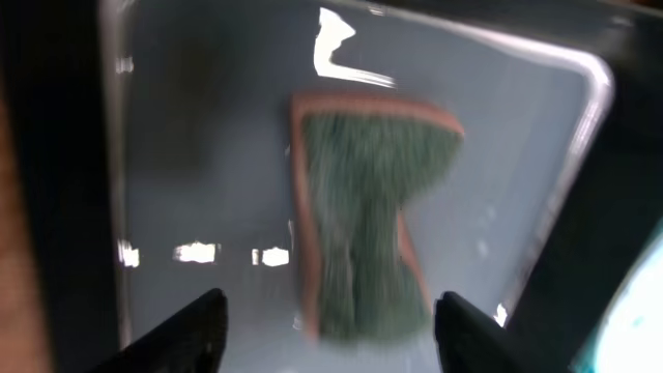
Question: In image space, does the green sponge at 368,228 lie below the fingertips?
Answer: No.

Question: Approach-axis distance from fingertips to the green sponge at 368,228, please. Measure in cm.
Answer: The green sponge at 368,228 is 3.9 cm ahead.

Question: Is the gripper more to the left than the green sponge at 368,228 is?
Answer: yes

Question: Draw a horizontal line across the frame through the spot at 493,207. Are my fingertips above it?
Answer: No.

